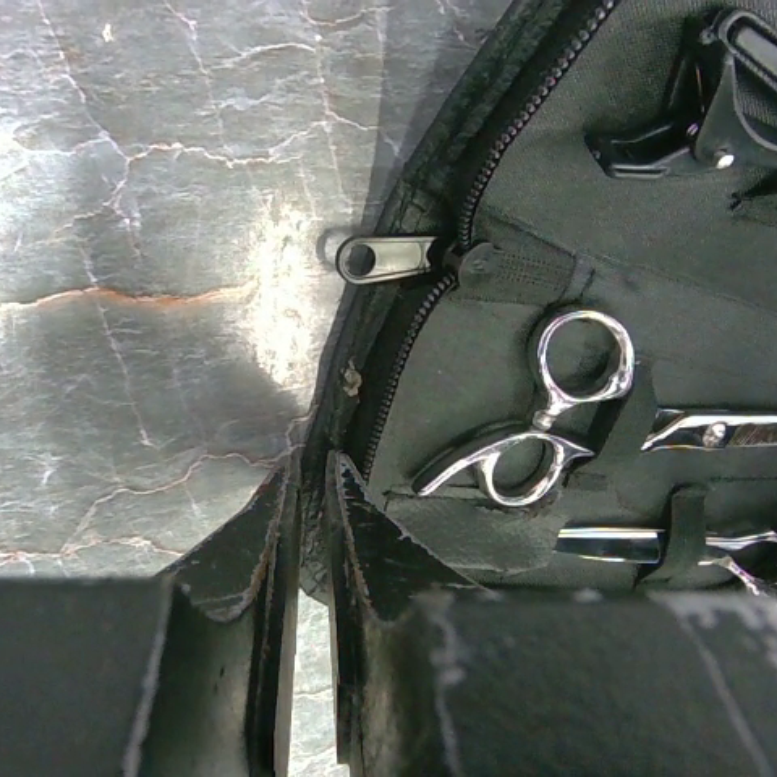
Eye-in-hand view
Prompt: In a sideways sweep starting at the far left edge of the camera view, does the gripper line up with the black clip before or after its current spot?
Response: After

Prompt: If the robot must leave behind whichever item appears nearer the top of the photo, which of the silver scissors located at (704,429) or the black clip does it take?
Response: The silver scissors

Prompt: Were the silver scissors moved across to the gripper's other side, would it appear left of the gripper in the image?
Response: Yes

